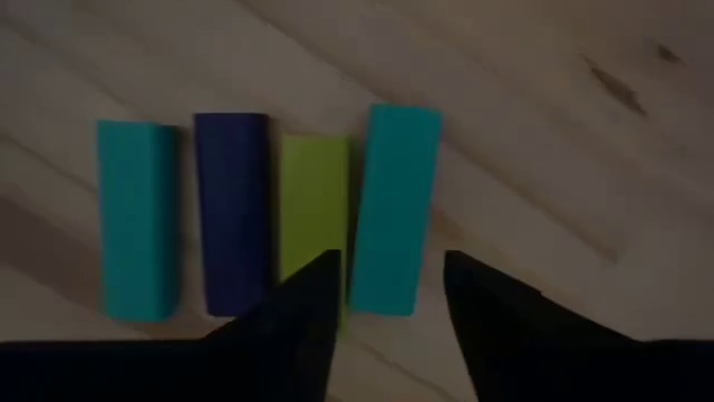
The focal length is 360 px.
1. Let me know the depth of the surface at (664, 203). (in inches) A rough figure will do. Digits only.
5
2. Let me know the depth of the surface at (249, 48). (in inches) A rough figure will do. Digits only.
5
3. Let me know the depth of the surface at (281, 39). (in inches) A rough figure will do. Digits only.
5
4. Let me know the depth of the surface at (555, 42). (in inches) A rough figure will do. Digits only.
5
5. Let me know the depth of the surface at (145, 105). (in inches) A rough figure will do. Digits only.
6
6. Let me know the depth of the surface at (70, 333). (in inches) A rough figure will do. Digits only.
6
